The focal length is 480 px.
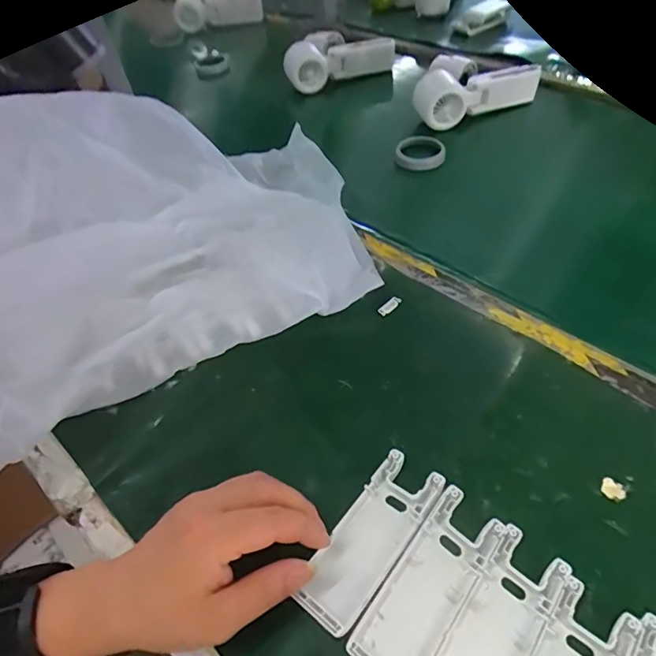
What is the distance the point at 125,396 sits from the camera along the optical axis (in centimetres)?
37.2

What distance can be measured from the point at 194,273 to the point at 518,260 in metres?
0.86

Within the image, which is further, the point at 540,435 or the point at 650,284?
the point at 650,284

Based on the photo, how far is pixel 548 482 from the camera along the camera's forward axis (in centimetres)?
30.4

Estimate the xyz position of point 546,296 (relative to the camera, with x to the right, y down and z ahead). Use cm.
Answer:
(50.7, -7.4, 111.2)

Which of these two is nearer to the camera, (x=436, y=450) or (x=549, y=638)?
(x=549, y=638)

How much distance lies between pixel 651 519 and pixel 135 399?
361 millimetres

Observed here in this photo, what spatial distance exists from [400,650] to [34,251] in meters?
0.37

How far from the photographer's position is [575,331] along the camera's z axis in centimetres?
113.9

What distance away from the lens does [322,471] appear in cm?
32.2

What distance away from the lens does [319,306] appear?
15.30 inches

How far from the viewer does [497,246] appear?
105.6cm

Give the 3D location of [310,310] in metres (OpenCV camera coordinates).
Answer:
(-0.014, -0.014, 0.387)

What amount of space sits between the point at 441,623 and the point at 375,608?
36mm

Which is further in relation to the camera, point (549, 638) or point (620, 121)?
point (620, 121)

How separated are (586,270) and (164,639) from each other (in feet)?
3.62

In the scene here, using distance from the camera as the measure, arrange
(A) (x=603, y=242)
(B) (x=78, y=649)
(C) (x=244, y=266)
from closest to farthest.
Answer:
(B) (x=78, y=649) < (C) (x=244, y=266) < (A) (x=603, y=242)

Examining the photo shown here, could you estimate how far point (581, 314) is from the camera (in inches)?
44.19

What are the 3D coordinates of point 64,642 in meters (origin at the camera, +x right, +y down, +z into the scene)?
(-0.130, 0.155, 0.236)

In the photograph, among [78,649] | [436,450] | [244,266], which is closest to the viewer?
[78,649]

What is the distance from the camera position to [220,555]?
0.24 m

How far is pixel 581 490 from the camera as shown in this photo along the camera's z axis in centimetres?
30.2

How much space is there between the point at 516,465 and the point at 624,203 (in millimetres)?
904
